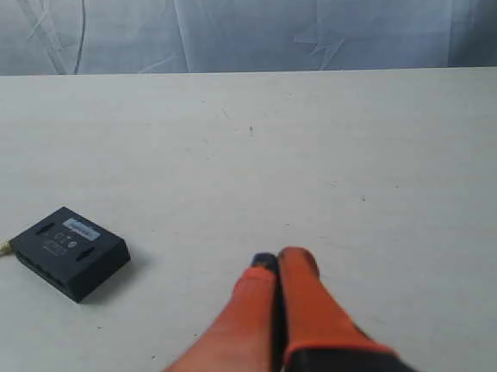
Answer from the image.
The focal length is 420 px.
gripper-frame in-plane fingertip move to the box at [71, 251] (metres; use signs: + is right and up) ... [-0.161, -0.106]
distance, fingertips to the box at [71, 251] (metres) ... 0.276
